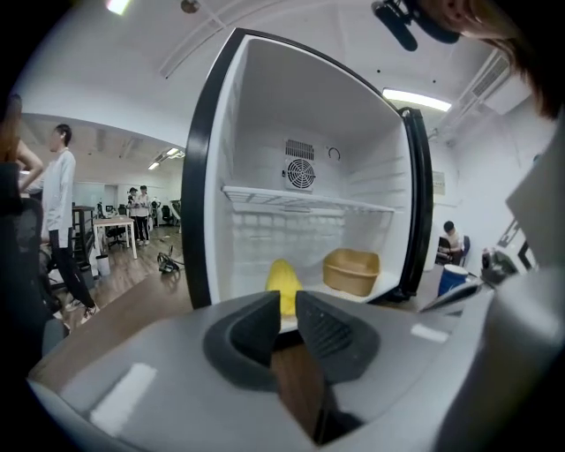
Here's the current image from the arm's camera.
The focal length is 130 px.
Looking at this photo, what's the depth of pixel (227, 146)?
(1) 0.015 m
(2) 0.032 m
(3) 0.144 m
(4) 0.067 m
3
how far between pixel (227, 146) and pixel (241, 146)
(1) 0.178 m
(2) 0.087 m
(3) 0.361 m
1
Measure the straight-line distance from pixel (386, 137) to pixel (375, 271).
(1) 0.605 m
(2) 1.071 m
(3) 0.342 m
3
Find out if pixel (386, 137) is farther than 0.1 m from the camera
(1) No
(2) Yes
2
